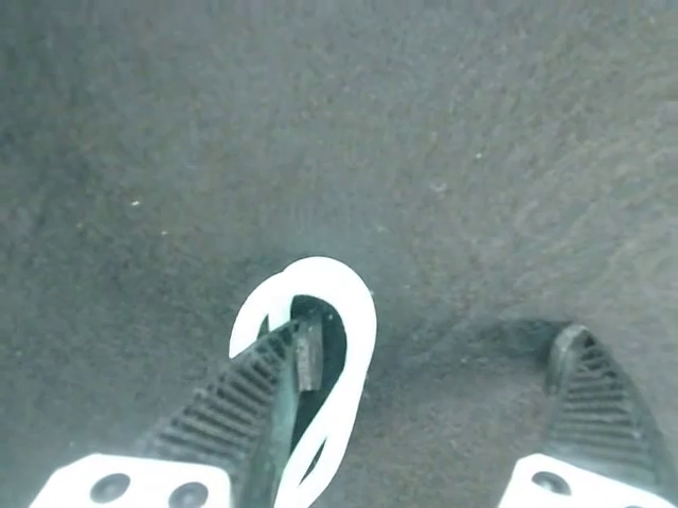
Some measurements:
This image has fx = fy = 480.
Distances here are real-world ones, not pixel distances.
Q: Please give distance of pixel (355, 86) from pixel (415, 91).
A: Somewhere around 1.5 centimeters.
Q: Report the depth value at pixel (578, 388).
A: Looks like 9.8 centimeters.
Q: Estimate how far from the lens pixel (416, 274) is.
A: 13.0 centimeters, roughly.
Q: What's the range from the camera to pixel (491, 90)?
A: Looks like 12.0 centimeters.
